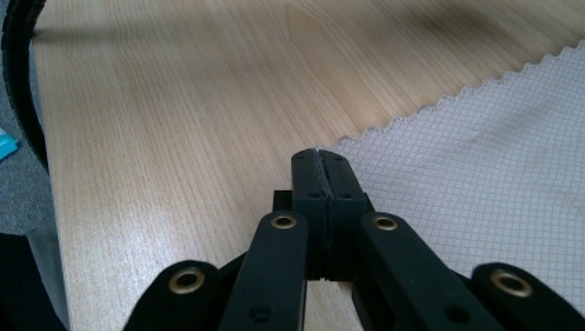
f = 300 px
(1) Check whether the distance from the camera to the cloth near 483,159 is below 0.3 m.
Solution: Yes.
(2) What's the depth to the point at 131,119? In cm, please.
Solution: Approx. 13.6 cm.
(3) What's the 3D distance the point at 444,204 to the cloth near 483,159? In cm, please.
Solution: Approx. 3.5 cm.
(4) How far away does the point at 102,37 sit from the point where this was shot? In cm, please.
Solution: Approx. 15.9 cm.
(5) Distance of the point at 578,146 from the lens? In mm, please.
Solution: Approx. 153 mm.
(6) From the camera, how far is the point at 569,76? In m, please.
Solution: Approx. 0.180 m.
